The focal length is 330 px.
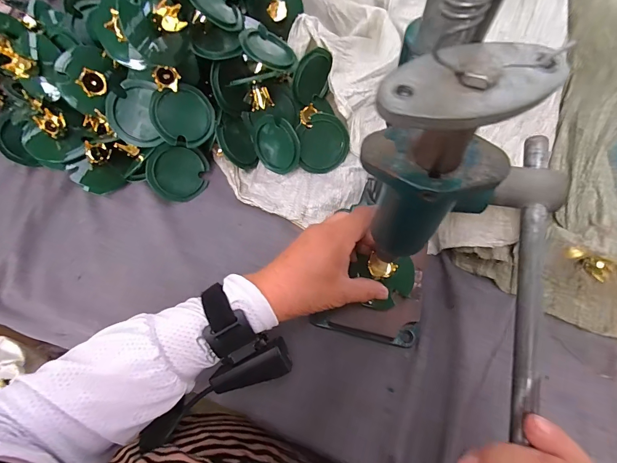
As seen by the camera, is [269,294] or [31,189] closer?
[269,294]

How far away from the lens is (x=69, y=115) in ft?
1.449

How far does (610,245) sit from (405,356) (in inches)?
8.66

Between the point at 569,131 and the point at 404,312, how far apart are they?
10.55 inches

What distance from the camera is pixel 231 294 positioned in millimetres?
277

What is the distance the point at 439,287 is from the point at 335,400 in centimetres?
17.1

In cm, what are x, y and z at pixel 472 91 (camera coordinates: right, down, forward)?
(6.1, -5.2, 12.3)

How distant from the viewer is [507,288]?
379 mm

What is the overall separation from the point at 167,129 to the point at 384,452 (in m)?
0.422

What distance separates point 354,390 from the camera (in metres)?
0.355

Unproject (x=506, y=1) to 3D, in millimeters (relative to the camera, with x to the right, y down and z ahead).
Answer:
(263, -306, 437)

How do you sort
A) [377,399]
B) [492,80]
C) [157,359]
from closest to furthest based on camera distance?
1. [492,80]
2. [157,359]
3. [377,399]

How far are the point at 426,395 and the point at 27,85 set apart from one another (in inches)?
23.97

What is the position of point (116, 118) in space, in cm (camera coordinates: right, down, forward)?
(-22.6, -13.3, 39.0)

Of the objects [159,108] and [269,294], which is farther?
[159,108]

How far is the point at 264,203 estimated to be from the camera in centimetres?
43.3

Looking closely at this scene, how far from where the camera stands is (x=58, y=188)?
46.3cm

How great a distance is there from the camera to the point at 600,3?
39.5cm

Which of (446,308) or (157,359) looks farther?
(446,308)

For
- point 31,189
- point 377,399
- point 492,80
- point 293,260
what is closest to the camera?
point 492,80

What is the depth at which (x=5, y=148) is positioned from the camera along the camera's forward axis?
43.5 cm

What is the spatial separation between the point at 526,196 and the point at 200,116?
35.8cm

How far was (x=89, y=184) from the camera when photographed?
19.52 inches
